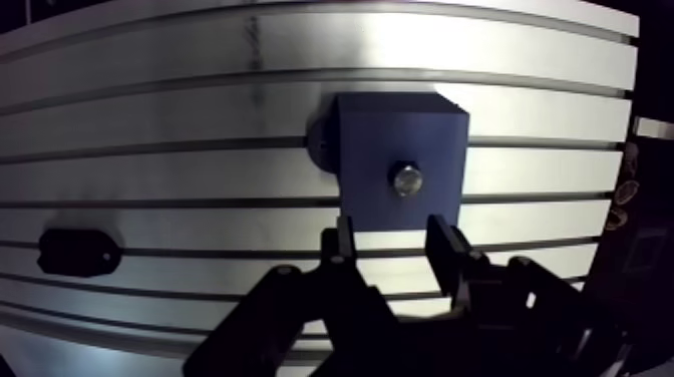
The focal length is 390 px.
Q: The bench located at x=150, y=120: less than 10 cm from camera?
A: No.
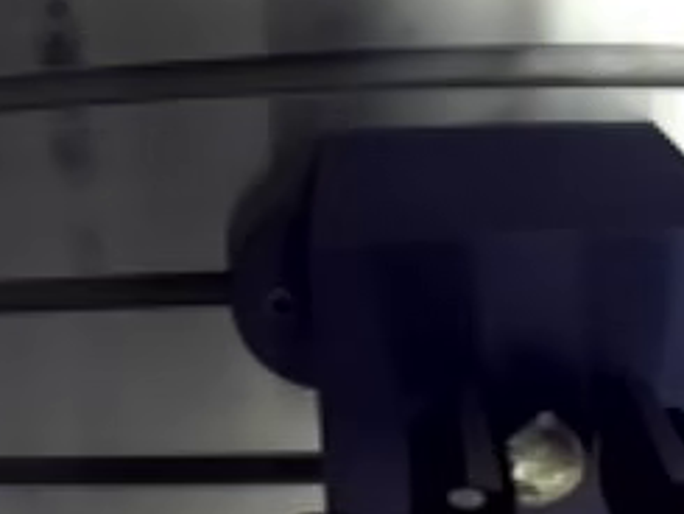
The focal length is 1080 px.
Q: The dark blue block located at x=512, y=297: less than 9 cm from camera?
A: No.
